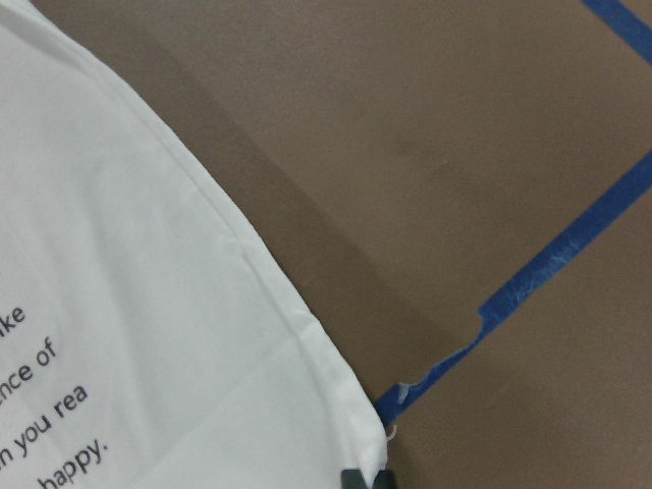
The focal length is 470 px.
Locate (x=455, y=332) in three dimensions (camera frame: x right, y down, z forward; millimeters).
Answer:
(51, 35, 185)

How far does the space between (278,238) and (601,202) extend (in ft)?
0.42

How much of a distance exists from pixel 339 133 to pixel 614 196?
0.360 ft

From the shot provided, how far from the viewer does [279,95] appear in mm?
200

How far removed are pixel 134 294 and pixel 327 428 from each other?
0.320 ft

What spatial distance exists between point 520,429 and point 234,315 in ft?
0.39

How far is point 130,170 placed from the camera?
8.04 inches

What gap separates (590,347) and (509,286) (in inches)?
1.45

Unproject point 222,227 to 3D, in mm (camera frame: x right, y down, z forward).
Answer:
(-44, -6, 197)

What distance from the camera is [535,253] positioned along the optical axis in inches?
7.20

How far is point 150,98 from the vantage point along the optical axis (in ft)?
0.68

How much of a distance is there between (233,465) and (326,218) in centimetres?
10.6

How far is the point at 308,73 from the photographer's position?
0.654ft

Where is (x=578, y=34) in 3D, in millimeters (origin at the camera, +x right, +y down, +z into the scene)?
(99, -83, 186)

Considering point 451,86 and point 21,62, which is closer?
point 451,86

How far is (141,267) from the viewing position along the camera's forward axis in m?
0.20

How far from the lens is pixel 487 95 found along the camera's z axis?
0.19 metres

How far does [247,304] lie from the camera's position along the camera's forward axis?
193mm

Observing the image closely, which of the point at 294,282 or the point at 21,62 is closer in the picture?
the point at 294,282

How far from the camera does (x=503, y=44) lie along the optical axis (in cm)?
18.9

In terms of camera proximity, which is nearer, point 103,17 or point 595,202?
point 595,202
